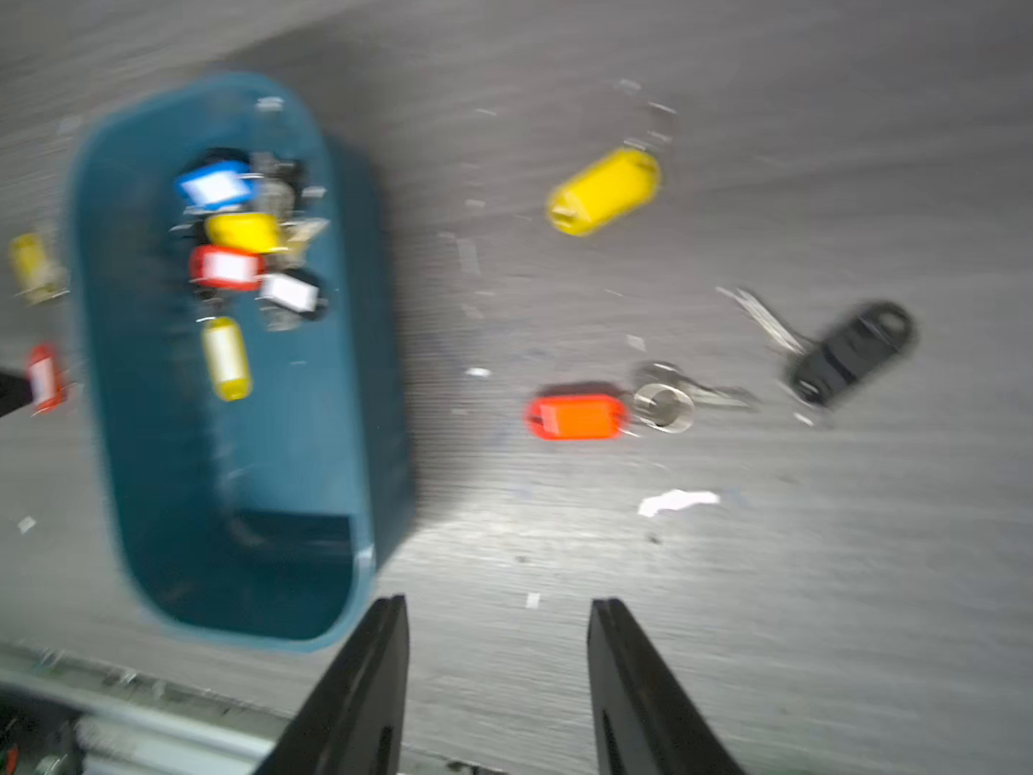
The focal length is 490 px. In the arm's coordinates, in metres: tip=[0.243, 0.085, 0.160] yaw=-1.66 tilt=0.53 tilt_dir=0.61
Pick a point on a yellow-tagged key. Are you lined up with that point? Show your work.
Yellow-tagged key: pixel (248, 232)
Going straight down, the gripper lands at: (625, 434)
Error right in the picture ≈ -0.207 m
Error up in the picture ≈ 0.095 m
Picture right, in the arm's axes = (cos(yaw), sin(yaw)) = (cos(-1.66), sin(-1.66)) = (-0.089, -0.996)
Picture up, in the arm's axes = (-sin(yaw), cos(yaw)) = (0.996, -0.089)
Move = error right × picture right + error up × picture up = -0.207 × (-0.089, -0.996) + 0.095 × (0.996, -0.089) = (0.113, 0.198) m
Target = tip + move = (0.243, 0.085) + (0.113, 0.198) = (0.356, 0.283) m
Length of the move = √(0.113² + 0.198²) = 0.228 m
Lined up (within 0.02 m)? 0.228 ≥ 0.02, so no
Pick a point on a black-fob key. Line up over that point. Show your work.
Black-fob key: pixel (872, 337)
Going straight down, the gripper lands at: (625, 434)
Error right in the picture ≈ 0.097 m
Error up in the picture ≈ 0.047 m
Picture right, in the arm's axes = (cos(yaw), sin(yaw)) = (cos(-1.66), sin(-1.66)) = (-0.089, -0.996)
Picture up, in the arm's axes = (-sin(yaw), cos(yaw)) = (0.996, -0.089)
Move = error right × picture right + error up × picture up = 0.097 × (-0.089, -0.996) + 0.047 × (0.996, -0.089) = (0.038, -0.101) m
Target = tip + move = (0.243, 0.085) + (0.038, -0.101) = (0.281, -0.016) m
Length of the move = √(0.038² + (-0.101)²) = 0.108 m
Lined up before the move (within 0.02 m)? 0.108 ≥ 0.02, so no
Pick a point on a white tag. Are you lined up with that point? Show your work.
White tag: pixel (296, 295)
Going straight down, the gripper lands at: (625, 434)
Error right in the picture ≈ -0.184 m
Error up in the picture ≈ 0.062 m
Picture right, in the arm's axes = (cos(yaw), sin(yaw)) = (cos(-1.66), sin(-1.66)) = (-0.089, -0.996)
Picture up, in the arm's axes = (-sin(yaw), cos(yaw)) = (0.996, -0.089)
Move = error right × picture right + error up × picture up = -0.184 × (-0.089, -0.996) + 0.062 × (0.996, -0.089) = (0.078, 0.178) m
Target = tip + move = (0.243, 0.085) + (0.078, 0.178) = (0.321, 0.263) m
Length of the move = √(0.078² + 0.178²) = 0.194 m
Lined up (within 0.02 m)? 0.194 ≥ 0.02, so no
